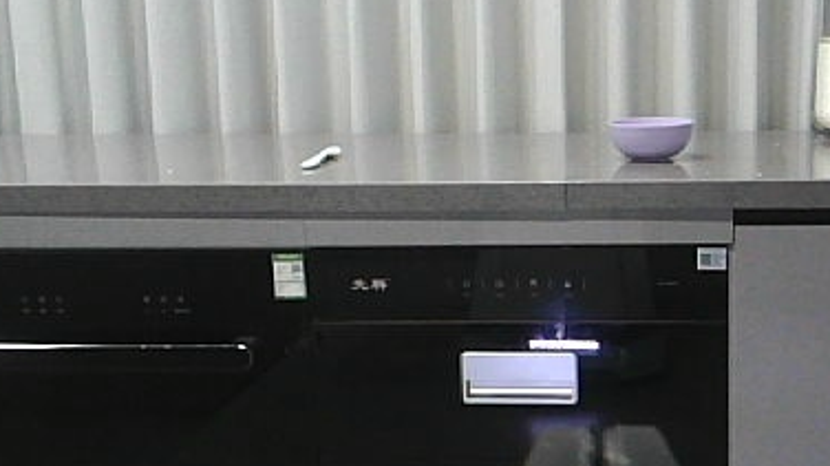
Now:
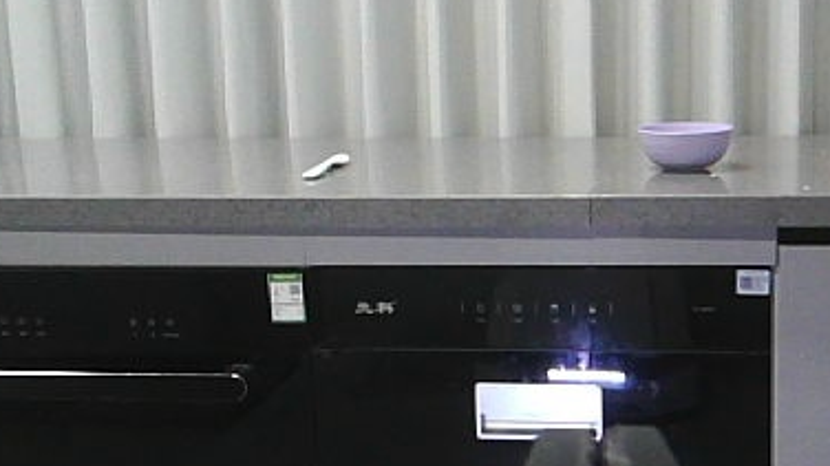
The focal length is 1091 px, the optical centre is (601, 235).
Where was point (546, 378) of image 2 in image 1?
[526, 347]
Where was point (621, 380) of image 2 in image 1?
[594, 348]
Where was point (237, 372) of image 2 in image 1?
[243, 343]
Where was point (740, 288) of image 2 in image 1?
[700, 264]
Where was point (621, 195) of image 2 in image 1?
[593, 181]
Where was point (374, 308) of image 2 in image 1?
[369, 284]
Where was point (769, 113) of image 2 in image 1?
[728, 110]
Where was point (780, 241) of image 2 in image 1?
[736, 222]
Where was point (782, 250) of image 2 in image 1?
[738, 230]
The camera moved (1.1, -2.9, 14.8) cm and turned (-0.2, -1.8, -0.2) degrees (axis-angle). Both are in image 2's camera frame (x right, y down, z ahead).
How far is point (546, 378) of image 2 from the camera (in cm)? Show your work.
Match in image 1: (526, 347)
Lens distortion: small
Corrected for the turn = (526, 347) rotated by (0.2, 1.8, 0.2) degrees = (560, 343)
Disparity in y = 343 − 378 = -35 px
Pixels from centre = 343 − 235 = 108 px
Depth = (focal length × move down − pixels from centre × move ahead) / disparity = (1091 × (-2.9) − 108 × 14.8) / (-35) = (-3163.9 − 1598.4) / (-35) = -4762.3 / (-35) = 136.1 cm
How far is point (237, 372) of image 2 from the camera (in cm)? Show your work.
Match in image 1: (243, 343)
Lens distortion: small
Corrected for the turn = (243, 343) rotated by (0.2, 1.8, 0.2) degrees = (280, 337)
Disparity in x = 280 − 237 = 43 px
Pixels from centre = 280 − 601 = -321 px
Depth = (focal length × move right − pixels from centre × move ahead) / disparity = (1091 × 1.1 − (-321) × 14.8) / 43 = (1200.1 − (-4750.8)) / 43 = 5950.9 / 43 = 138.4 cm
